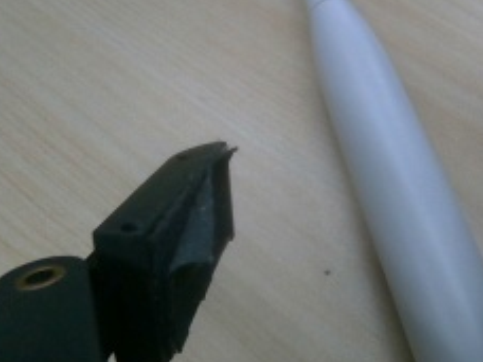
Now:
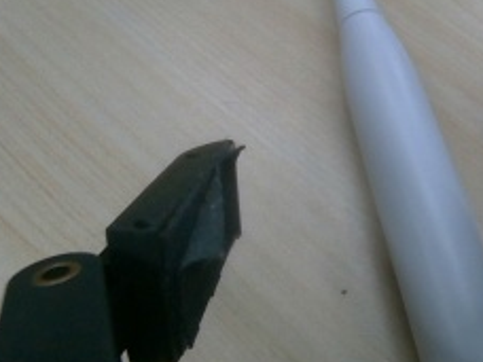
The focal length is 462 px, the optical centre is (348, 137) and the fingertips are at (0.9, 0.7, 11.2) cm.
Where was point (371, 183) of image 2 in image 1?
[347, 162]
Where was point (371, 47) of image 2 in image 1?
[340, 32]
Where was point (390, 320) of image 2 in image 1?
[375, 298]
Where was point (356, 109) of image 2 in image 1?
[329, 94]
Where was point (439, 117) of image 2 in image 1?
[414, 98]
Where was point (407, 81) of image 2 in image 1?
[377, 61]
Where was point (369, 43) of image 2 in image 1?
[338, 29]
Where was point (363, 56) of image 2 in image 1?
[332, 41]
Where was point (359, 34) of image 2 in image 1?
[327, 21]
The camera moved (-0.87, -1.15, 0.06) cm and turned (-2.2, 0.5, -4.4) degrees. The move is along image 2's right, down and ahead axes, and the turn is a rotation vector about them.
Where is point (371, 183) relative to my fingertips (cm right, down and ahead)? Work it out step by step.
Same point in image 1: (347, 162)
Lens distortion: small
Without the rotation = (347, 162) rotated by (2.2, -0.5, 4.4) degrees = (342, 144)
Shift in y = 144 − 183 = -39 px
Pixels from centre = 144 − 137 = 7 px
Depth = (focal length × move down − pixels from centre × move ahead) ÷ shift = (462 × (-1.15) − 7 × 0.06) ÷ (-39) = (-531.3 − 0.42) ÷ (-39) = -531.72 ÷ (-39) = 13.6 cm
Right of the camera = (x − centre x) × depth ÷ focal length = (371 − 348) × 13.6 ÷ 462 = 0.7 cm
Down from the camera = (y − centre y) × depth ÷ focal length = (183 − 137) × 13.6 ÷ 462 = 1.4 cm
From the fingertips = (right, down, depth) − fingertips = (0.7, 1.4, 13.6) − (0.9, 0.7, 11.2) = (-0.2, 0.7, 2.4) cm
Between the fingers? no
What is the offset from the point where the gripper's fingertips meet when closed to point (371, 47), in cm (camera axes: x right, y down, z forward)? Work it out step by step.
Same point in image 1: (340, 32)
Lens distortion: small
Without the rotation = (340, 32) rotated by (2.2, -0.5, 4.4) degrees = (345, 13)
Shift in y = 13 − 47 = -34 px
Pixels from centre = 13 − 137 = -124 px
Depth = (focal length × move down − pixels from centre × move ahead) ÷ shift = (462 × (-1.15) − (-124) × 0.06) ÷ (-34) = (-531.3 − (-7.44)) ÷ (-34) = -523.86 ÷ (-34) = 15.4 cm
Right of the camera = (x − centre x) × depth ÷ focal length = (371 − 348) × 15.4 ÷ 462 = 0.8 cm
Down from the camera = (y − centre y) × depth ÷ focal length = (47 − 137) × 15.4 ÷ 462 = -3.0 cm
From the fingertips = (right, down, depth) − fingertips = (0.8, -3.0, 15.4) − (0.9, 0.7, 11.2) = (-0.1, -3.7, 4.2) cm
Between the fingers? no
